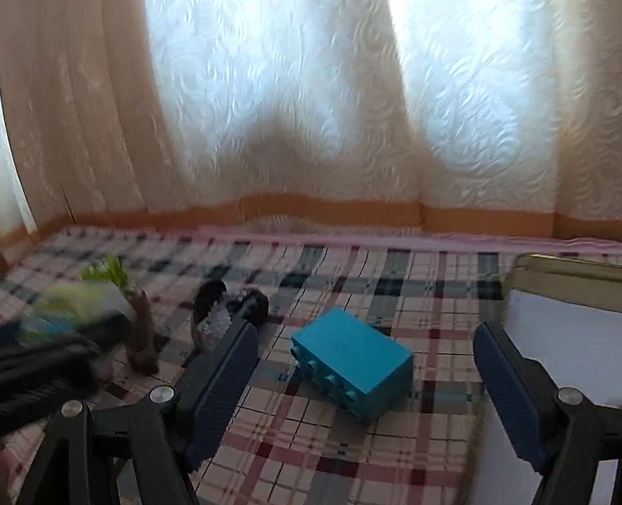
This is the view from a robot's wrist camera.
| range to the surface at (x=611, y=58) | 18 cm |
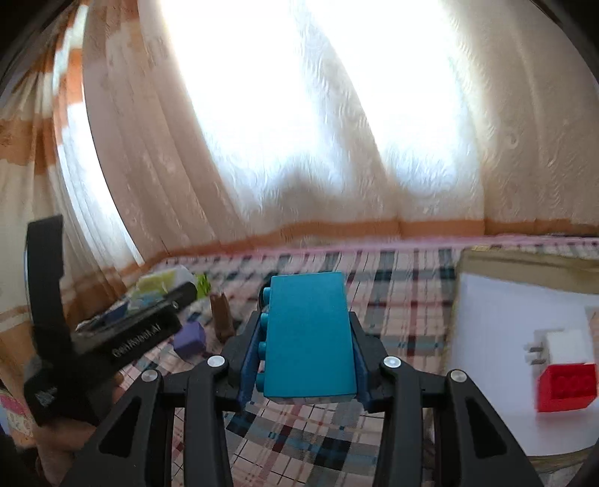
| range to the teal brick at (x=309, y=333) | 10 cm |
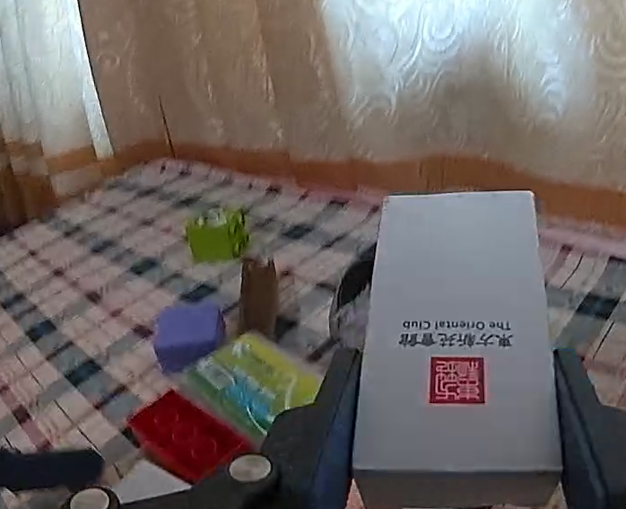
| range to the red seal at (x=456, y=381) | 11 cm |
